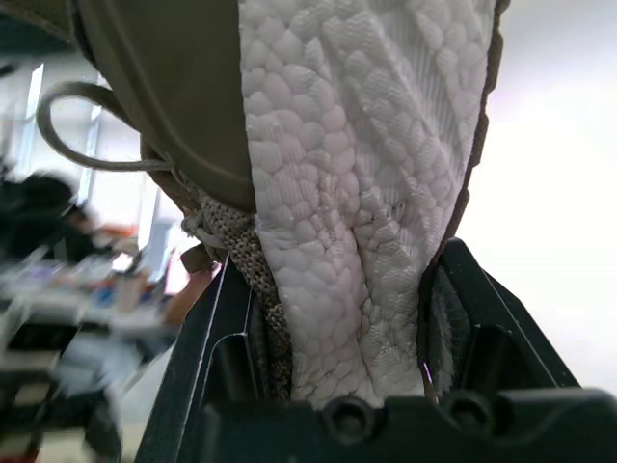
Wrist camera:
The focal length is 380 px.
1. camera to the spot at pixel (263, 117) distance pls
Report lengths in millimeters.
62 mm, roughly.
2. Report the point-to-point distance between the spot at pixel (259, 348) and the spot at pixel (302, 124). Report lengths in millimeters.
The distance is about 41 mm.
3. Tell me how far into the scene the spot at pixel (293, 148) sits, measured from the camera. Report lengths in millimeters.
Somewhere near 63 mm.
